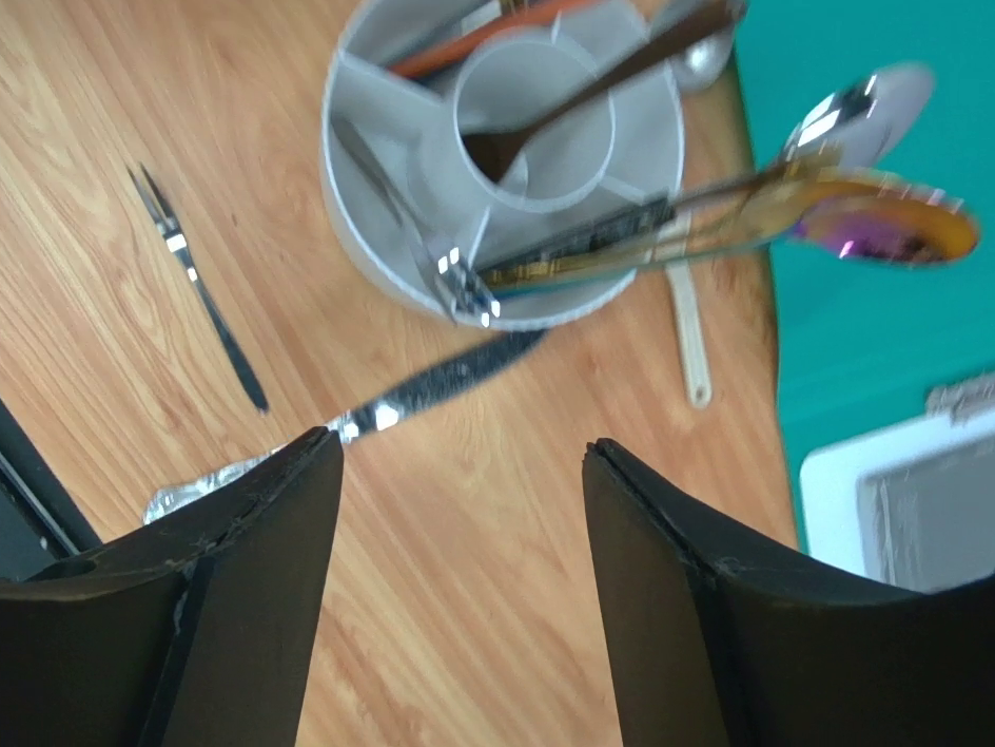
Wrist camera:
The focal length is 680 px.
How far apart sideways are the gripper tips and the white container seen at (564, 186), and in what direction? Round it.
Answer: 4 cm to the right
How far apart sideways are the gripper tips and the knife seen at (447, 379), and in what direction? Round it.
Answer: 1 cm to the left
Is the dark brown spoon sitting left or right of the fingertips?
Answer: right
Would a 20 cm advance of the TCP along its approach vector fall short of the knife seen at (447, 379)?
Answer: nope
